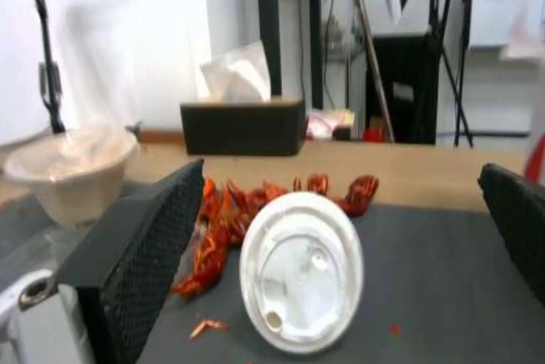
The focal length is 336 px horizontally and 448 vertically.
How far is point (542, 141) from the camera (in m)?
0.301
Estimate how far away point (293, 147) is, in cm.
63.6
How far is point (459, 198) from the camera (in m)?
0.460
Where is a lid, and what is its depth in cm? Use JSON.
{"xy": [302, 268], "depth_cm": 23.4}
